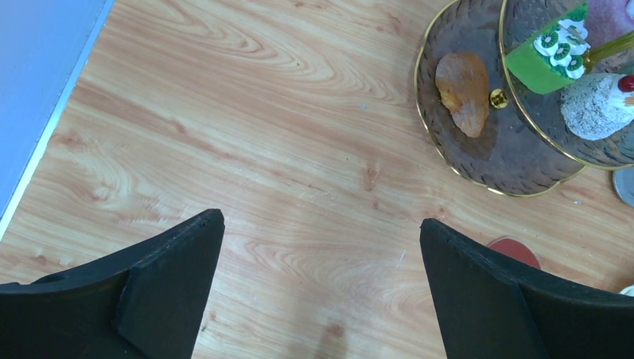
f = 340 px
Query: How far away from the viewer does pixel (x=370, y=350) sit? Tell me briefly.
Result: About 37.2 centimeters.
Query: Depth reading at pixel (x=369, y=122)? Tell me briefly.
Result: 38.8 centimeters or so.
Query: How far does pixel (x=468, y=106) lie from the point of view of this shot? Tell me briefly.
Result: 38.4 centimeters.
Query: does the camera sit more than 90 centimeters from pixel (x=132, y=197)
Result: No.
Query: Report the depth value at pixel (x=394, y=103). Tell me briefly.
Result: Close to 39.3 centimeters.
